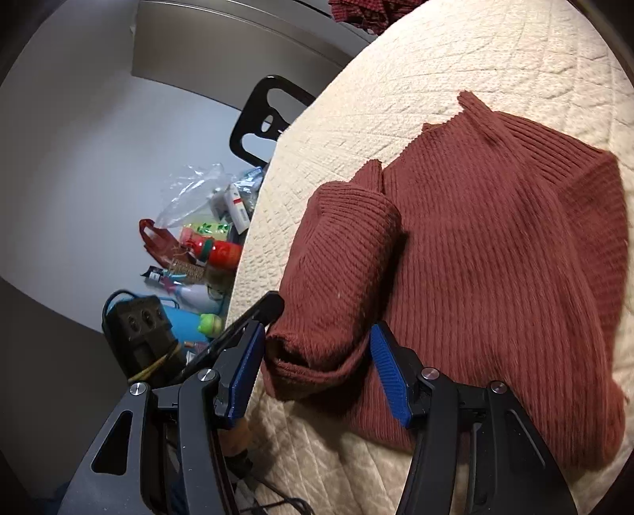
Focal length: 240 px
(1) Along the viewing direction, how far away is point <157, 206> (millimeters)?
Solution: 864 mm
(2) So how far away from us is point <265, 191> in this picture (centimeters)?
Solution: 61.2 cm
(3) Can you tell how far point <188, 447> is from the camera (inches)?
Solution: 1.7 in
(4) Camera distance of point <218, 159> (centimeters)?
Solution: 107.0 cm
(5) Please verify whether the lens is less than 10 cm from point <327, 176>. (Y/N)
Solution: N
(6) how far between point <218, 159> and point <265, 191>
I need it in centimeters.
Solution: 67.0 cm
